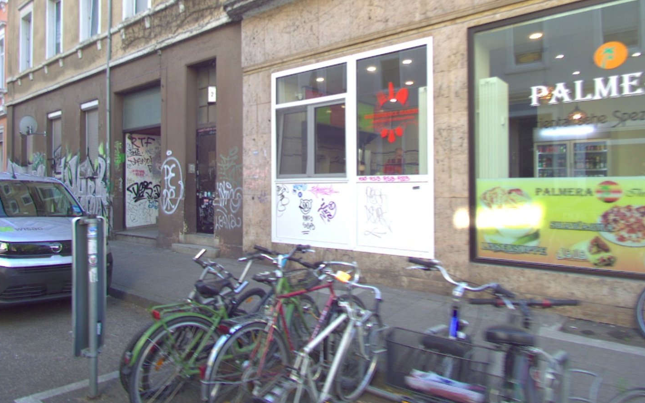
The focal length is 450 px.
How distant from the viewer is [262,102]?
24.9ft

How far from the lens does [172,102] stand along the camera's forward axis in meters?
9.43

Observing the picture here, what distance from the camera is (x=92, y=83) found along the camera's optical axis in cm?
1174

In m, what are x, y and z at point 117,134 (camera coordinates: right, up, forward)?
(-5.26, 1.67, 11.09)

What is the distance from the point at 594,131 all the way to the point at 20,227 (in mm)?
9063

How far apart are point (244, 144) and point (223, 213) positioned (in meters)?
1.40

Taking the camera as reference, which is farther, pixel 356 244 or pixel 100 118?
pixel 100 118

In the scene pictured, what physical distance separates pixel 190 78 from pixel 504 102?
6333 millimetres

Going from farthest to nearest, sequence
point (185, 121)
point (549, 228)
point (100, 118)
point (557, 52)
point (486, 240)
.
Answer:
point (100, 118) → point (185, 121) → point (557, 52) → point (486, 240) → point (549, 228)

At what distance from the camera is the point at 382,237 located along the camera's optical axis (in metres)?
6.32

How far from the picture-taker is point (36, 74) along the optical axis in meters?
14.3

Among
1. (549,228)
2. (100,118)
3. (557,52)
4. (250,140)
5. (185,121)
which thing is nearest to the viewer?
(549,228)

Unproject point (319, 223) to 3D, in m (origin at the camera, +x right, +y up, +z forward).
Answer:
(-0.06, -0.33, 6.98)

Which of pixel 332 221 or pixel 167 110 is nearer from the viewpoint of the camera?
pixel 332 221

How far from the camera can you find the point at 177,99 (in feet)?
30.4

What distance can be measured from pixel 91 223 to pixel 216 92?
3.66m

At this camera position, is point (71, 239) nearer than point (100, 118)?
Yes

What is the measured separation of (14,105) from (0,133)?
1.90 metres

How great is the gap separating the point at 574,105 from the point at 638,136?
45.7 inches

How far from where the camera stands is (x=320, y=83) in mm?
7974

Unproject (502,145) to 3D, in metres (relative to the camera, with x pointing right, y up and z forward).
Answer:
(2.13, 0.66, 5.55)

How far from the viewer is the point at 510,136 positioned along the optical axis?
5799 mm

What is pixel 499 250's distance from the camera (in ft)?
17.9
